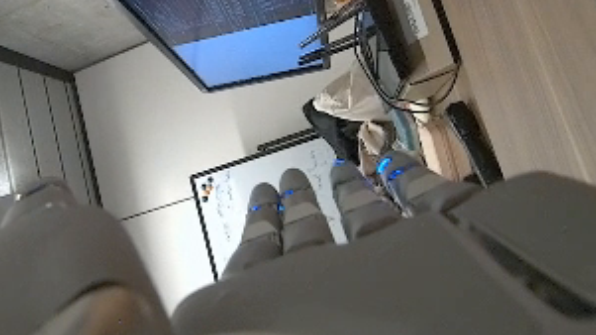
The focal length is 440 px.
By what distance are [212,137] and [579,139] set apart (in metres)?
2.12

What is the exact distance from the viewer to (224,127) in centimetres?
236.6

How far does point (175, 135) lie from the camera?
2375mm

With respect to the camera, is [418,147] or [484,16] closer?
[484,16]

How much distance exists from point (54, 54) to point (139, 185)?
2.632 ft

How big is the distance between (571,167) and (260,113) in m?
2.04

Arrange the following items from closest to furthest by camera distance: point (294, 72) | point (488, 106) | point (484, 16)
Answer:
point (484, 16)
point (488, 106)
point (294, 72)

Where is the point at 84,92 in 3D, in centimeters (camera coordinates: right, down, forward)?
(-128.2, -41.4, 241.5)

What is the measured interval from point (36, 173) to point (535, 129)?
6.780ft

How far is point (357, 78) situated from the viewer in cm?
133.4

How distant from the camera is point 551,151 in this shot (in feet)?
1.35

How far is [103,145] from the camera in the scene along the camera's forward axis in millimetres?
2391

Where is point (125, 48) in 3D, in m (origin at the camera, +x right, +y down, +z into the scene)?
(-1.013, -0.641, 2.393)

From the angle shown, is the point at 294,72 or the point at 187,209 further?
the point at 187,209

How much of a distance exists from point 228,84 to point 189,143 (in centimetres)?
120.4

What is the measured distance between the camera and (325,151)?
205.9 centimetres

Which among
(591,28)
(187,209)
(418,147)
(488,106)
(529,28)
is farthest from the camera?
(187,209)

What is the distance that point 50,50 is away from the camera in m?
2.08

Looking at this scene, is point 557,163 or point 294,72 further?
point 294,72

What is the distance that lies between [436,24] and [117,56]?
2.21 meters

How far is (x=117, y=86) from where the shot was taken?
240.5 centimetres

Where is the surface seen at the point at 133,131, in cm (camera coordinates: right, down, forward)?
(-95.3, -19.0, 238.8)

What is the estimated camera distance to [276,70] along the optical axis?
3.912 feet
